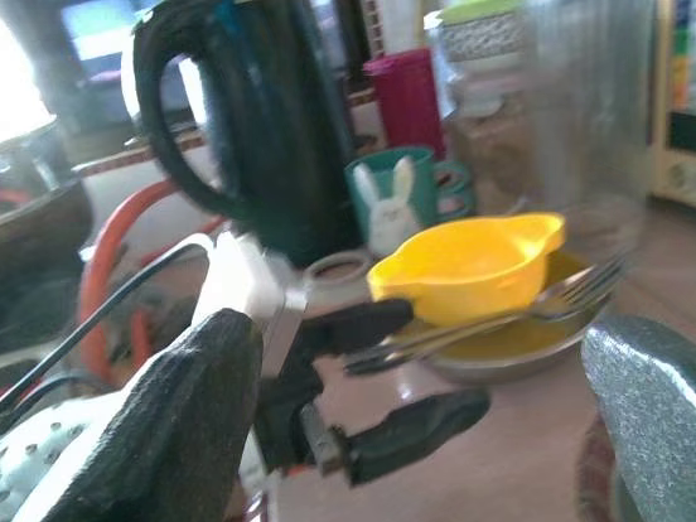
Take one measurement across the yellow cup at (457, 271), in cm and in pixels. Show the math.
Physical size ≈ 12.5 cm
Edge pixels: (372, 291), (551, 251)
Apparent size = √((551 − 372)² + (291 − 251)²) = 183 px
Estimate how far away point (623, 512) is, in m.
0.23
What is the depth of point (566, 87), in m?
0.37
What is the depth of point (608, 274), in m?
0.33
